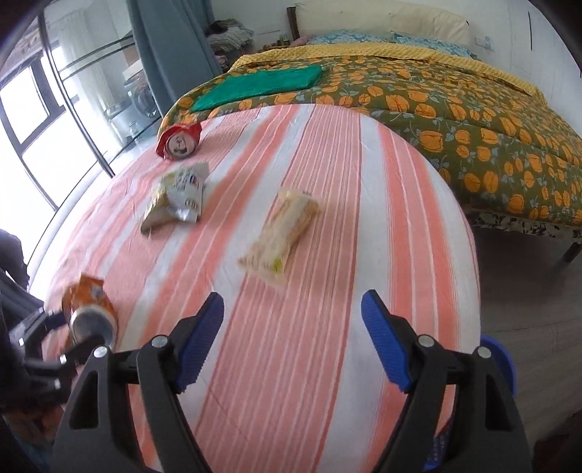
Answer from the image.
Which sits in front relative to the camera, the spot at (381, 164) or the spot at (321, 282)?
the spot at (321, 282)
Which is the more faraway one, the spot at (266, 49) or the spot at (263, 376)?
the spot at (266, 49)
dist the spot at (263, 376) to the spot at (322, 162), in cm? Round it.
23 centimeters
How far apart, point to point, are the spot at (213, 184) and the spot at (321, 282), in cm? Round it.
19 centimeters
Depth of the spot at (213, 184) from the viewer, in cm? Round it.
27 centimeters
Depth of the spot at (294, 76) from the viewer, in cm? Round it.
52 centimeters
